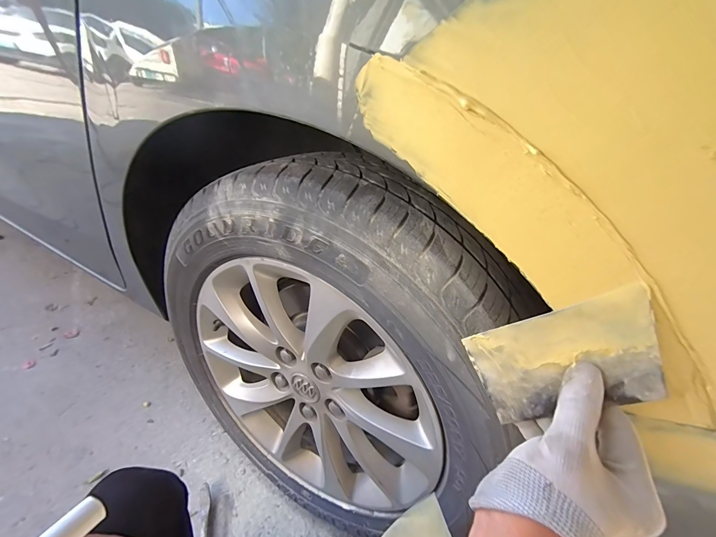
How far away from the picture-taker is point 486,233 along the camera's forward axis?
0.249 meters

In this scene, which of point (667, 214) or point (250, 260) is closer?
point (667, 214)

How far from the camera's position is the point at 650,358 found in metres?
0.222

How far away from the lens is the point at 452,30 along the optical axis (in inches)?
8.38

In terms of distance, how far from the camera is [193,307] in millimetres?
594

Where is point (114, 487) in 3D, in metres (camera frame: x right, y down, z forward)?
(-0.282, 0.254, 0.394)

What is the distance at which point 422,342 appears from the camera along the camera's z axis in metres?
0.356

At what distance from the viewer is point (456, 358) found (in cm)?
34.4

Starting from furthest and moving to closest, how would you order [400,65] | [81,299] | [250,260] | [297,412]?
[81,299], [297,412], [250,260], [400,65]

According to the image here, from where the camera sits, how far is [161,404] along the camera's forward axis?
86.9cm

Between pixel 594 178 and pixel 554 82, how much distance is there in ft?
0.201

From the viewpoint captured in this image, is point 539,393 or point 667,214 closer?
point 667,214

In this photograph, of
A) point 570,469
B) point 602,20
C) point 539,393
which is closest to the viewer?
point 602,20

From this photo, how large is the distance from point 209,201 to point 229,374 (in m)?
0.364

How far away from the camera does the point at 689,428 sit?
0.246 meters

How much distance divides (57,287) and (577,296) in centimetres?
154.7

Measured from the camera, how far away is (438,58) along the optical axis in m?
0.222

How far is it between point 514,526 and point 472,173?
0.223 m

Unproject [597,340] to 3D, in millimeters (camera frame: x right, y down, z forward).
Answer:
(167, 50, 237)

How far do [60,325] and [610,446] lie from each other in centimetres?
137.6

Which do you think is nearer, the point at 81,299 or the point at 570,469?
the point at 570,469

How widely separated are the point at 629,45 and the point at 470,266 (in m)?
0.208

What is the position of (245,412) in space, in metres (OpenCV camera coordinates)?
(-0.220, 0.281, 0.663)
